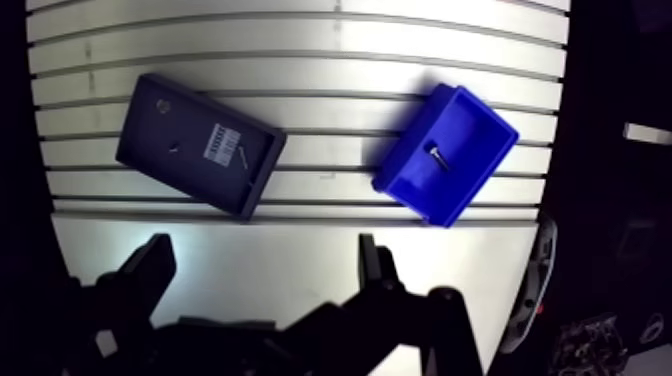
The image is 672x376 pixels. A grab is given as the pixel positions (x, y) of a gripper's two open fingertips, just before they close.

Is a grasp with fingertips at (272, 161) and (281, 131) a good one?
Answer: No

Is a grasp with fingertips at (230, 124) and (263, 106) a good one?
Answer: Yes

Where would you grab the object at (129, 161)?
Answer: [[211, 111], [220, 91]]

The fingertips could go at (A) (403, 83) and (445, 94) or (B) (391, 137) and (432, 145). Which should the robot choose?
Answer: B

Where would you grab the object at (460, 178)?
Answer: [[408, 121], [431, 139]]

